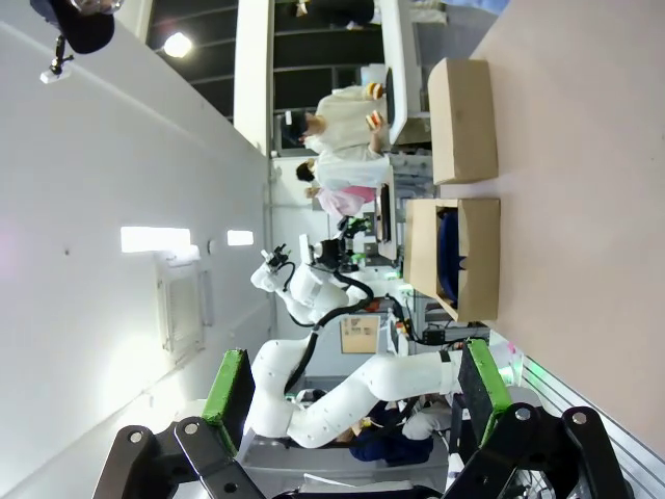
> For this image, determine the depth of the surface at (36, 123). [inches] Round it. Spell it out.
fifty-six inches
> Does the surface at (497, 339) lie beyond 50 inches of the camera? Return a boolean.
false
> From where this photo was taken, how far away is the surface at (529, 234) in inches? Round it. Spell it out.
twenty-two inches
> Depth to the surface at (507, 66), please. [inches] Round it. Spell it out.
twenty-two inches
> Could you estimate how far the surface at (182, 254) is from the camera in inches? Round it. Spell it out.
one hundred twenty-three inches
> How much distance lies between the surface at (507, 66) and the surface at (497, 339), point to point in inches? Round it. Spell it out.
twenty-nine inches
